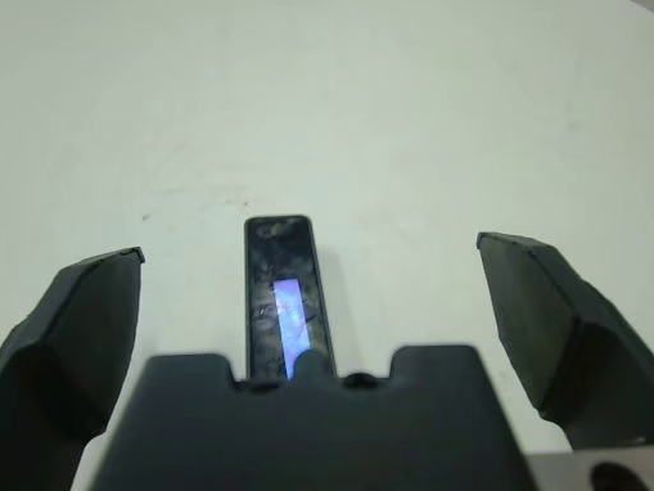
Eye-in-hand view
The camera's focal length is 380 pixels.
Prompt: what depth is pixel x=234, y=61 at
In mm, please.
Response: I'd estimate 278 mm.

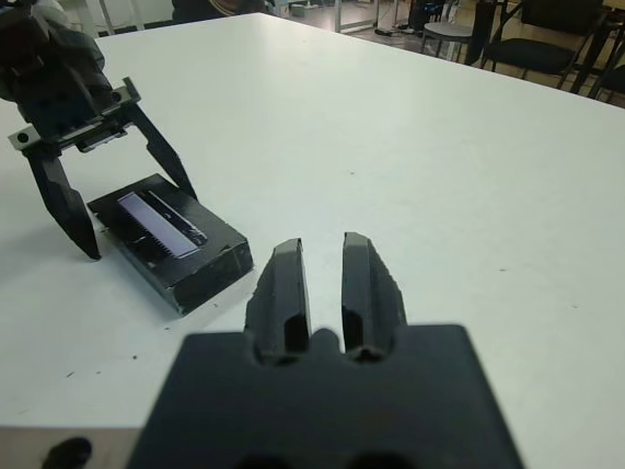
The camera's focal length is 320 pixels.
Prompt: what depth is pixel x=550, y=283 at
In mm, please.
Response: I'd estimate 199 mm.

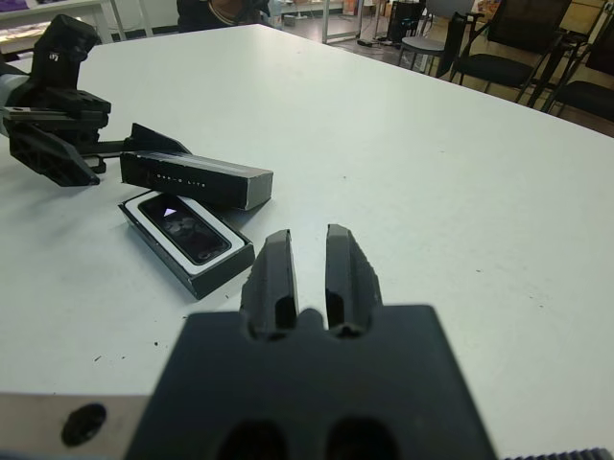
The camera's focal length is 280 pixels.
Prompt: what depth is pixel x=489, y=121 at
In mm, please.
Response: I'd estimate 411 mm.

